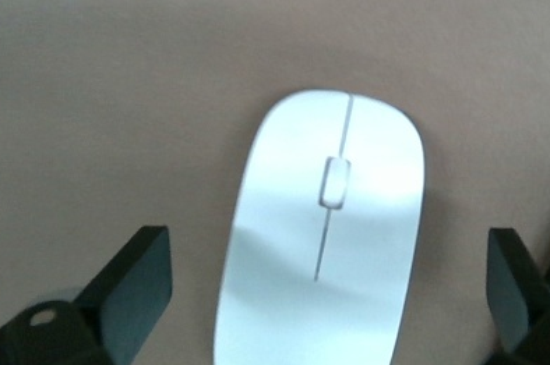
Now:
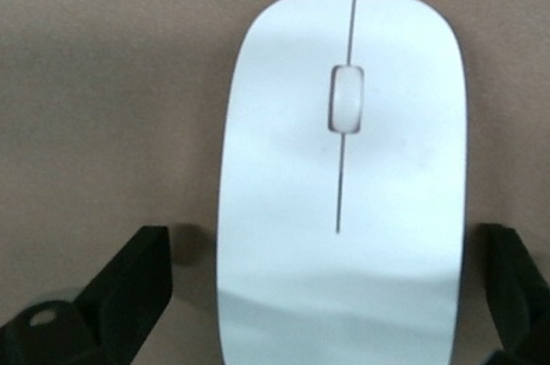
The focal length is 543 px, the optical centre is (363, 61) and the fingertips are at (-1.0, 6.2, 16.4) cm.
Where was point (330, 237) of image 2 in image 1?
[310, 283]
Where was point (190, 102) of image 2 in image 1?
[212, 157]
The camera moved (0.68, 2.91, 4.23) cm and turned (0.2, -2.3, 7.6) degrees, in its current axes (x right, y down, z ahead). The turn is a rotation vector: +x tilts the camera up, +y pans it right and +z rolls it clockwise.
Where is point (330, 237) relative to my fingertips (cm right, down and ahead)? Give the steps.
Match in image 1: (310, 283)
Lens distortion: small
With the camera's turn undone = (310, 283) rotated by (-0.2, 2.3, -7.6) degrees = (362, 288)
Parallax in y = 288 - 237 = 51 px
Pixels from centre = 288 - 61 = 227 px
Depth = (focal length * move down - pixels from centre * move ahead) / parallax = (543 * 2.91 - 227 * 4.23) / 51 = (1580.13 - 960.21) / 51 = 619.92 / 51 = 12.2 cm
Right of the camera = (x - centre x) * depth / focal length = (330 - 363) * 12.2 / 543 = -0.7 cm
Down from the camera = (y - centre y) * depth / focal length = (237 - 61) * 12.2 / 543 = 4.0 cm
Offset = (right, down, depth) - fingertips = (-0.7, 4.0, 12.2) - (-1.0, 6.2, 16.4) = (0.3, -2.2, -4.2) cm
Would closing now pinch that exact spot? no
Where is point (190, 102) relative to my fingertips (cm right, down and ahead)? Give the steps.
Match in image 1: (212, 157)
Lens distortion: small
With the camera's turn undone = (212, 157) rotated by (-0.2, 2.3, -7.6) degrees = (249, 176)
Parallax in y = 176 - 102 = 74 px
Pixels from centre = 176 - 61 = 115 px
Depth = (focal length * move down - pixels from centre * move ahead) / parallax = (543 * 2.91 - 115 * 4.23) / 74 = (1580.13 - 486.45) / 74 = 1093.68 / 74 = 14.8 cm
Right of the camera = (x - centre x) * depth / focal length = (190 - 363) * 14.8 / 543 = -4.7 cm
Down from the camera = (y - centre y) * depth / focal length = (102 - 61) * 14.8 / 543 = 1.1 cm
Offset = (right, down, depth) - fingertips = (-4.7, 1.1, 14.8) - (-1.0, 6.2, 16.4) = (-3.7, -5.1, -1.6) cm
Would closing now pinch that exact spot? no
